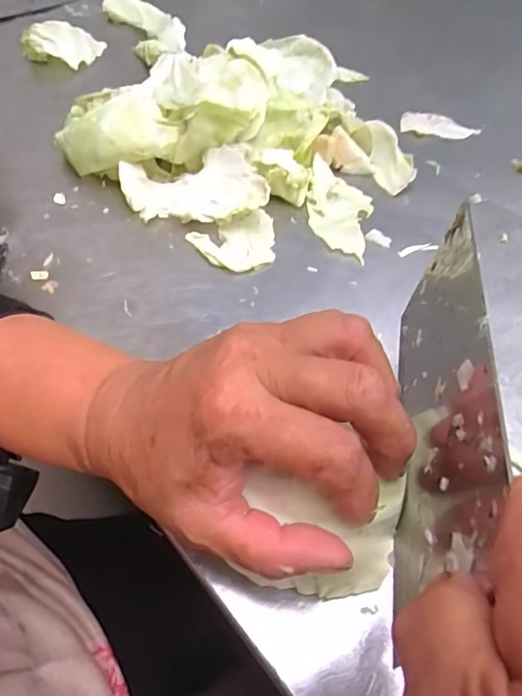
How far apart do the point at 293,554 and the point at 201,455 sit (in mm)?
50

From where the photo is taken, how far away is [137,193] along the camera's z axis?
1.196 ft

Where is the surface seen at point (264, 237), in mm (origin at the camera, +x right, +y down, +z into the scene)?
(3, -80, 360)

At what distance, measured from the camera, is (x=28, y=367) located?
0.217 meters

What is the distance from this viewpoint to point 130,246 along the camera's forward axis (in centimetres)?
34.3

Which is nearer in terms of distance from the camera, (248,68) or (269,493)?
(269,493)

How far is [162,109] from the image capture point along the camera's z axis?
383 mm

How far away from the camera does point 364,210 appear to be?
39.8 cm

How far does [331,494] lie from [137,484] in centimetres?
7.6

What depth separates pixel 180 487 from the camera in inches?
7.19

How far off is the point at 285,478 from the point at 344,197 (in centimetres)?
27.7

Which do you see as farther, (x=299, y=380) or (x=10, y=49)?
(x=10, y=49)

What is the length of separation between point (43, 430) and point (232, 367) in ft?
0.308

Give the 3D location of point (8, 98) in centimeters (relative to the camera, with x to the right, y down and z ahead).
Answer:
(-23.7, -23.3, 46.7)

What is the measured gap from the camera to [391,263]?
1.195 feet

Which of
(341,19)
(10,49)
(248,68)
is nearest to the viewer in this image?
(248,68)

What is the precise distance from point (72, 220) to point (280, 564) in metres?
0.282

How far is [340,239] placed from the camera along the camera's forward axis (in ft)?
1.212

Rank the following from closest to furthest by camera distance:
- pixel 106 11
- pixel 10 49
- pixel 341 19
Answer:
pixel 10 49 < pixel 106 11 < pixel 341 19

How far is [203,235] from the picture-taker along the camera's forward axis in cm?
35.2

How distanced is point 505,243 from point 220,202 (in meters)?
0.225

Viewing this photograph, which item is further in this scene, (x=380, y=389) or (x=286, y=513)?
(x=286, y=513)

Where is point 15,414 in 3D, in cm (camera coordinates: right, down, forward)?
(-10.4, 2.8, 21.1)
